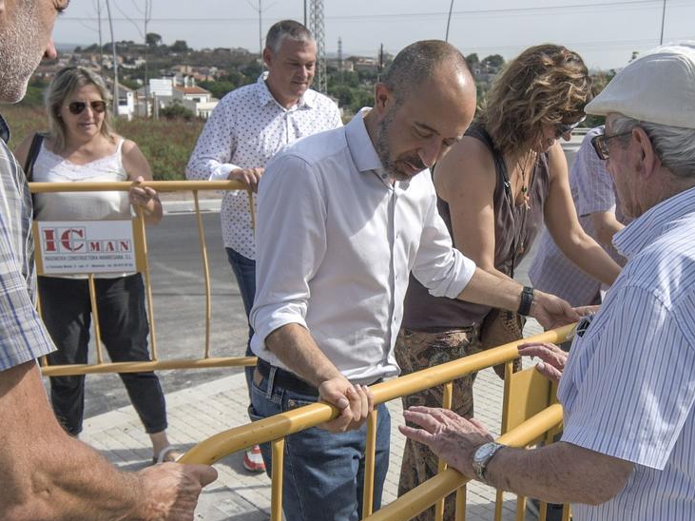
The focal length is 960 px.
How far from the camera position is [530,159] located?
137 inches

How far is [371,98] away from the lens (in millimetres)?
2897

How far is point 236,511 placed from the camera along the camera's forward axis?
4452 millimetres

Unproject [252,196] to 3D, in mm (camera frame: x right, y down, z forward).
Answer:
(-460, -324, 5169)

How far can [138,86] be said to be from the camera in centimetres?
7015

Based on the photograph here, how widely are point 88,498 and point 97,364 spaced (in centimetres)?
350

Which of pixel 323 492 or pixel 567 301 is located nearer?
pixel 323 492

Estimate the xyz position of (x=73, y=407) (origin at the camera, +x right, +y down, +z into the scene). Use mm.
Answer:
(-1261, 709, 4837)

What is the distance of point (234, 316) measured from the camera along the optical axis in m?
8.91

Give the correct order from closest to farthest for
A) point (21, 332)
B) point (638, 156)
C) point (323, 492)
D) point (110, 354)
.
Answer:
1. point (21, 332)
2. point (638, 156)
3. point (323, 492)
4. point (110, 354)

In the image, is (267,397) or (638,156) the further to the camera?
(267,397)

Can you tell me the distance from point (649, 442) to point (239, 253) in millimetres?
3762

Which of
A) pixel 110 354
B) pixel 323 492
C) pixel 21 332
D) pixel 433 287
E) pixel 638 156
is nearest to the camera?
pixel 21 332

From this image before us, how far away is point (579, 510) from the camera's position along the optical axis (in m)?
1.83

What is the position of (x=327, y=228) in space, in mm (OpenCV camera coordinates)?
(-41, -83, 2667)

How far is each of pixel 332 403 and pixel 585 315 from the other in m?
1.04

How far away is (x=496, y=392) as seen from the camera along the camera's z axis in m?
5.97

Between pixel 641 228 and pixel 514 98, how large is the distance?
162 cm

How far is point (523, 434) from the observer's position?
2.28 meters

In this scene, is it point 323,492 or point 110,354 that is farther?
point 110,354

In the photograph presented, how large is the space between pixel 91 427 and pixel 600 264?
3.28 metres

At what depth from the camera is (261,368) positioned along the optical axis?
2798mm

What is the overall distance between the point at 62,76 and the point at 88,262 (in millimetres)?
1101
